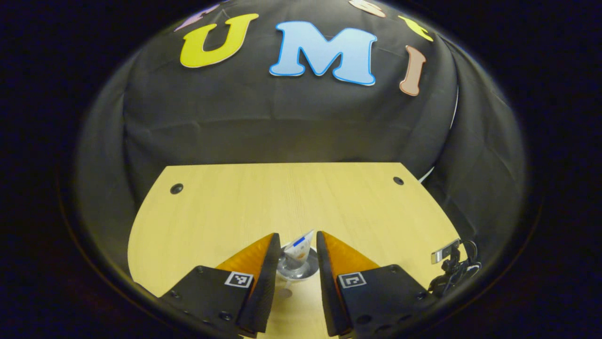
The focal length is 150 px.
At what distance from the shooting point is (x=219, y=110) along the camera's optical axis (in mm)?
459

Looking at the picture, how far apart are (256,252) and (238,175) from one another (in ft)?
1.483

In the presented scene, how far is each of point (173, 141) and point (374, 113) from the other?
2.898 ft

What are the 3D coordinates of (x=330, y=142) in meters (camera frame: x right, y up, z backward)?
(0.123, 0.140, -0.602)

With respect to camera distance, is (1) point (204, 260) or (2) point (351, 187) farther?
(2) point (351, 187)

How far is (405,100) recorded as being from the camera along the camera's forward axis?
481 mm

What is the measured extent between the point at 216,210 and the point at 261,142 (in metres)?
0.327

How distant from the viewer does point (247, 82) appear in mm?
423

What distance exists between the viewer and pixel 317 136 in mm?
581

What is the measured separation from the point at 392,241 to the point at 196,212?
570 millimetres

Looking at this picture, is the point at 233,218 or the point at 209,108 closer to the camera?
the point at 233,218

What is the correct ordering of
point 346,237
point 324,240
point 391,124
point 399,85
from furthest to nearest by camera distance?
point 391,124, point 399,85, point 346,237, point 324,240

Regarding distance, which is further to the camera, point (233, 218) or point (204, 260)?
point (233, 218)

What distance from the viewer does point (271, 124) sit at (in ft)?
1.730

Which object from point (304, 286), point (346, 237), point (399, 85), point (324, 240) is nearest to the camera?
point (324, 240)

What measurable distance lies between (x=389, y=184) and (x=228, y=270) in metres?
0.625

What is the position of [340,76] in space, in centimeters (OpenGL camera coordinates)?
(14.4, 39.8, -43.1)

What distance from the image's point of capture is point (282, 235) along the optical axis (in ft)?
1.113

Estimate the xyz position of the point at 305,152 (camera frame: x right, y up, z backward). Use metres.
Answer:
(0.019, 0.094, -0.609)

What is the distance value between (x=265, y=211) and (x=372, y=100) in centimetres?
60.7

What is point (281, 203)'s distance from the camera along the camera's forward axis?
16.73 inches

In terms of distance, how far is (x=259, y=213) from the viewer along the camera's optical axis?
1.266 ft

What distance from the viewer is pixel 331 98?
1.637 feet
